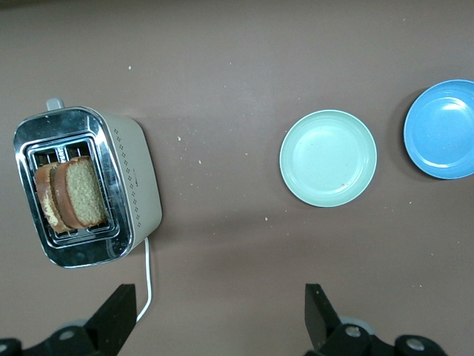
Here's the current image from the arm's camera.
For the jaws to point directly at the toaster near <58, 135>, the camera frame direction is up.
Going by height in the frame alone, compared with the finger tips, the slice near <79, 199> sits higher.
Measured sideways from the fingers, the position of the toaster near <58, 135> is 10.4 inches left.
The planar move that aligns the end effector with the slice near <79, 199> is 8.8 inches left and 0.5 inches up.
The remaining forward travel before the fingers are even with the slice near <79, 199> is 10.0 inches.
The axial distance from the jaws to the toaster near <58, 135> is 10.9 inches.
